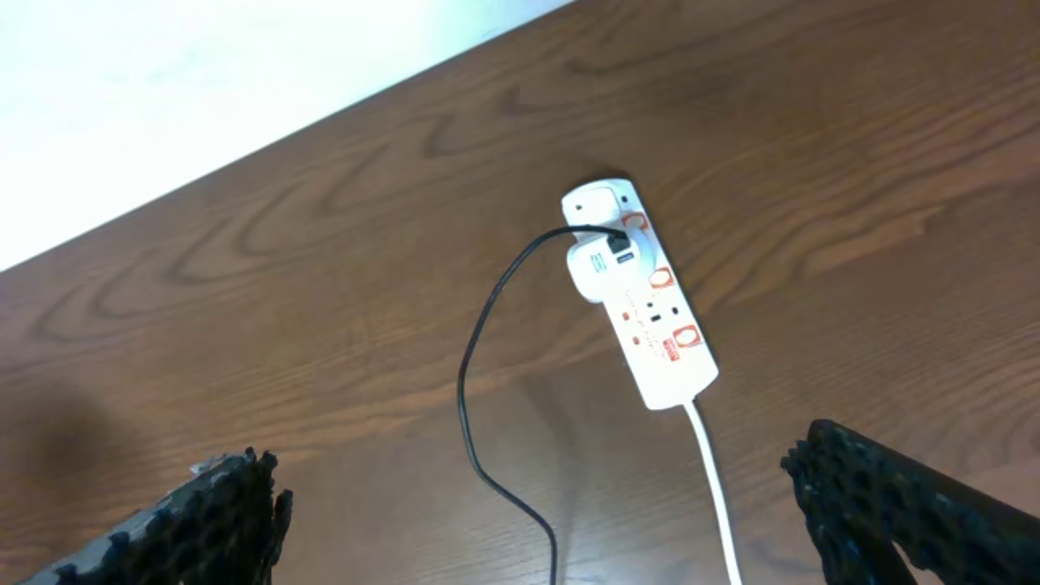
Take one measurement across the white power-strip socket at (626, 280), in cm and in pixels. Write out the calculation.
Physical span ≈ 20.8 cm
Opposite edges: (582, 187), (685, 403)
Span in the image = √((685 - 582)² + (403 - 187)²) = 239 px
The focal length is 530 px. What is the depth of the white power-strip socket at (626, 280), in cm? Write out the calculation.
Depth = focal length · physical span / span in the image = 530 · 20.8 / 239 = 46.1 cm
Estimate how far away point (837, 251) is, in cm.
45.4
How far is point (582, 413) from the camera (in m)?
0.472
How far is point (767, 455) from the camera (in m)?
0.431
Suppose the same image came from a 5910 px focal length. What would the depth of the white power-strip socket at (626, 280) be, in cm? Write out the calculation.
Depth = focal length · physical span / span in the image = 5910 · 20.8 / 239 = 514.3 cm
